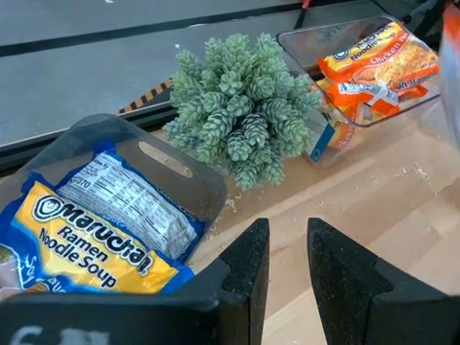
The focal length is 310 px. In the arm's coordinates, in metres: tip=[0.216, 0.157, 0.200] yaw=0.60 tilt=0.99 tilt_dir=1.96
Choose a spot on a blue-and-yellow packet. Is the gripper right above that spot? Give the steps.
Blue-and-yellow packet: pixel (92, 239)
Going straight down, the gripper lands at: (199, 328)
Error right in the image ≈ -0.092 m
Error up in the image ≈ 0.043 m
Image right, in the arm's axes = (cos(yaw), sin(yaw)) = (cos(0.60), sin(0.60)) = (0.825, 0.565)
Image up, in the arm's axes = (-sin(yaw), cos(yaw)) = (-0.565, 0.825)
Move = error right · image right + error up · image up = -0.092 · (0.825, 0.565) + 0.043 · (-0.565, 0.825) = (-0.100, -0.017) m
Target = tip + move = (0.216, 0.157) + (-0.100, -0.017) = (0.116, 0.140) m
Distance to move = √((-0.100)² + (-0.017)²) = 0.101 m
Lined up (within 0.02 m)? 0.101 ≥ 0.02, so no
